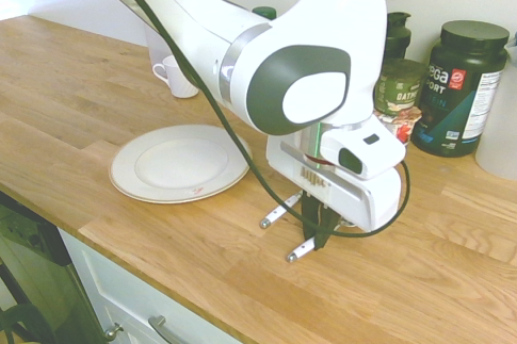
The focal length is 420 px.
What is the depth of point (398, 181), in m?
0.463
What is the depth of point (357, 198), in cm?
48.0
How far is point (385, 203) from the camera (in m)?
0.458
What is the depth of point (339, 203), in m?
0.508
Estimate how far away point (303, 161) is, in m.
0.530
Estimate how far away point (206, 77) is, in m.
0.405
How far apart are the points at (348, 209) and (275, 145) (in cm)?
13.5
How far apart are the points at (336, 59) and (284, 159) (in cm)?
21.2
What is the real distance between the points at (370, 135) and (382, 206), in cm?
7.7
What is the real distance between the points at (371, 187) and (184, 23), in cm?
24.7
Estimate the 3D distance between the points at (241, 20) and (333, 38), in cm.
8.6
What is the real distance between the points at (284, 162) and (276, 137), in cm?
3.4
